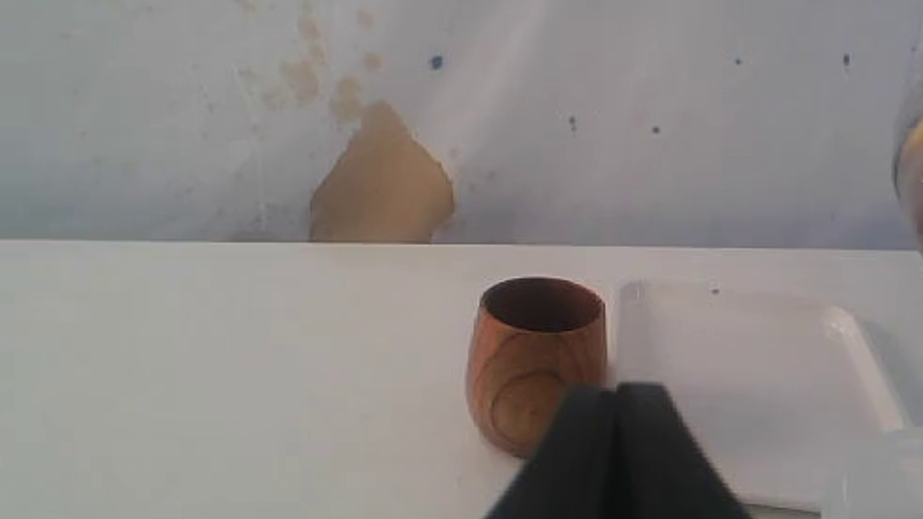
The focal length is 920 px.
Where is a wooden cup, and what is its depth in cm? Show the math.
Pixel: (549, 311)
Opposite edges: (469, 367), (606, 367)
Apparent span = 606 - 469 = 137 px
Actual span ≈ 6.1 cm
Distance = focal length × actual span / apparent span = 920 × 6.1 / 137 = 41.0 cm
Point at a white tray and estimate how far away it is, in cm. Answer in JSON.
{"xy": [775, 377], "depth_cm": 50.2}
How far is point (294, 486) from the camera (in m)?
0.383
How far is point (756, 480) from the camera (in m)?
0.413
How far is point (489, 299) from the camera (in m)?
0.427
